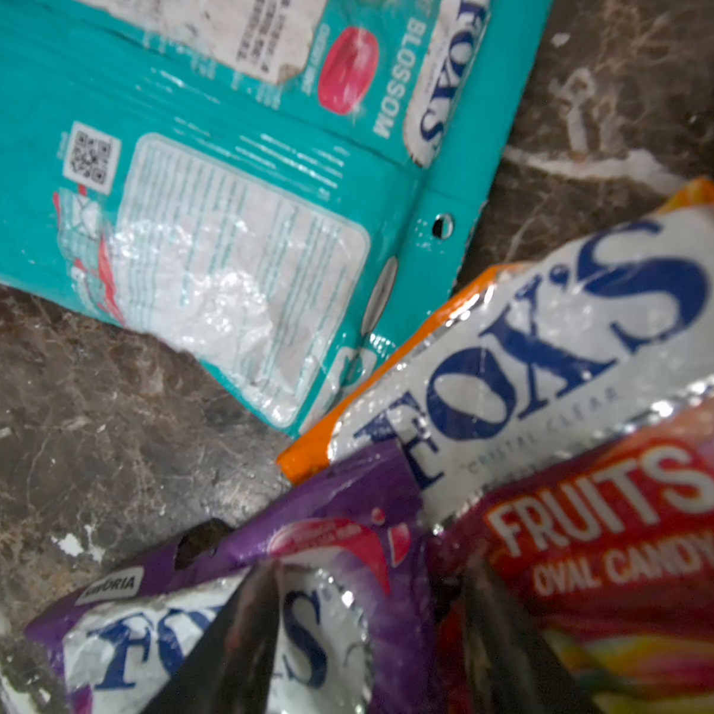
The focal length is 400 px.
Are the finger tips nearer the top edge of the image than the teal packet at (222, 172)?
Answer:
No
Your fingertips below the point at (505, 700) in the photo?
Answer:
No
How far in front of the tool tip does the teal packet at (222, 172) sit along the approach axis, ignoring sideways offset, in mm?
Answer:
37 millimetres
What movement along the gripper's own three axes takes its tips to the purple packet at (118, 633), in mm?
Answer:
Left: 69 millimetres; down: 24 millimetres; forward: 2 millimetres
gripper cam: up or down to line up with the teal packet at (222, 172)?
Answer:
Up
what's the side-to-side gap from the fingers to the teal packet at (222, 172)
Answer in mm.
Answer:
Left: 35 millimetres
